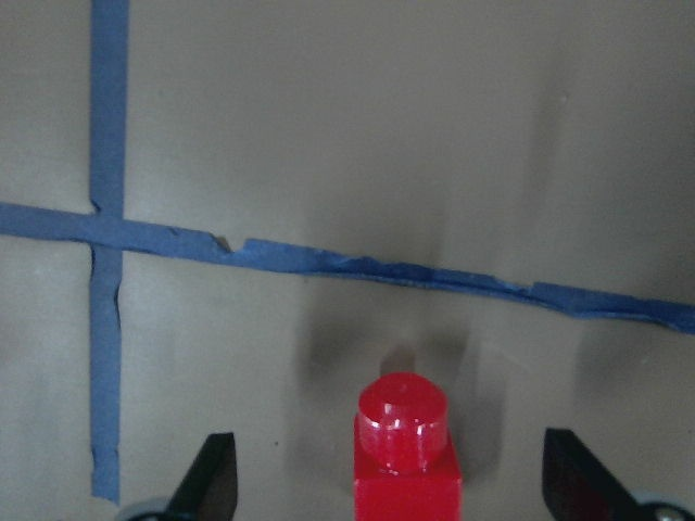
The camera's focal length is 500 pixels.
Estimate depth: the spot at (173,70).
(1) 6 cm
(2) 14 cm

2

What's the range from the camera to the spot at (376,23)?
(1) 7 cm
(2) 13 cm

2

is the camera less than 20 cm away from the spot at (338,77)
(1) No
(2) Yes

2

Please estimate how far the spot at (173,70) lies from the spot at (376,23).
(1) 6 cm
(2) 8 cm

1

